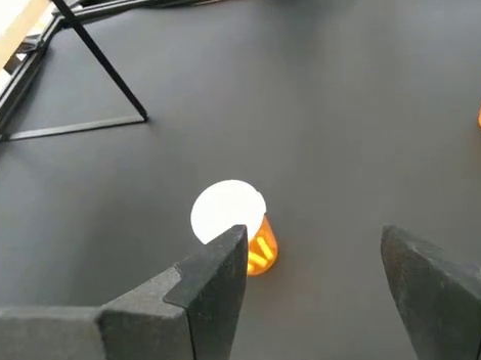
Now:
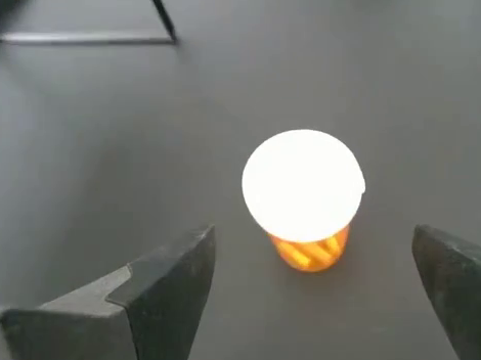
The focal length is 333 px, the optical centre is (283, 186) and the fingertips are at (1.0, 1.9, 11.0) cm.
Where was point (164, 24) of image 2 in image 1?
[136, 108]
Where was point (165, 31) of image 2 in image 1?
[138, 113]
